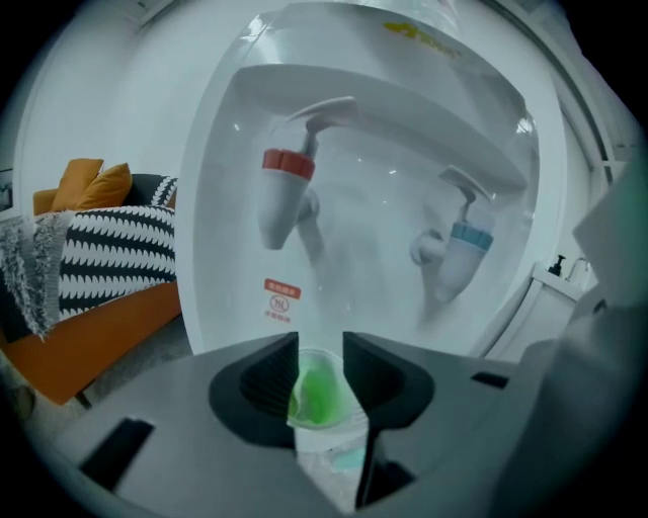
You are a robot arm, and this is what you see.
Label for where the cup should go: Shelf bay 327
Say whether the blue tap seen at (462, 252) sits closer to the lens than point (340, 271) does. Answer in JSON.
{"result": true}

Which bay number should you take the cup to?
327

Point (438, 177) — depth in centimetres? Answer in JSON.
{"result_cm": 9.6}

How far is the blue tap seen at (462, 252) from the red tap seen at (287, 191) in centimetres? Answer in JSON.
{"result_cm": 9.4}

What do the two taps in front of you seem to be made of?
Plastic

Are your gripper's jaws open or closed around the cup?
Slightly open, with the cup between them

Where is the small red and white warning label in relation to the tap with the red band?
Below it

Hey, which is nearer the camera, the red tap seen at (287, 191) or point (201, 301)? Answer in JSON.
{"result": "red tap seen at (287, 191)"}

